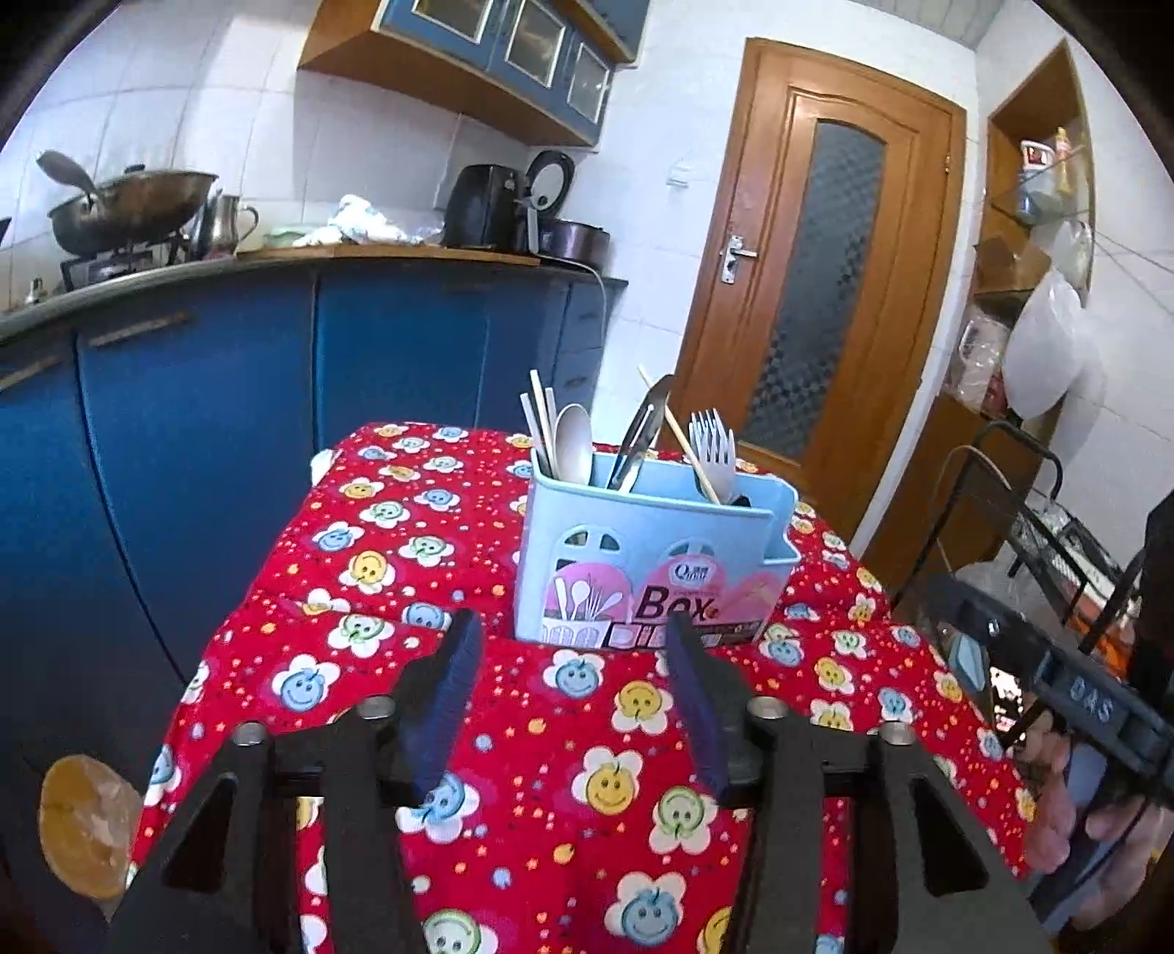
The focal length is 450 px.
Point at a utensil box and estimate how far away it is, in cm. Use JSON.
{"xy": [605, 561], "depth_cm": 25.8}
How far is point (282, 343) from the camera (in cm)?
53.1
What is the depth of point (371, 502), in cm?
36.7
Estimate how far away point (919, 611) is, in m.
0.506
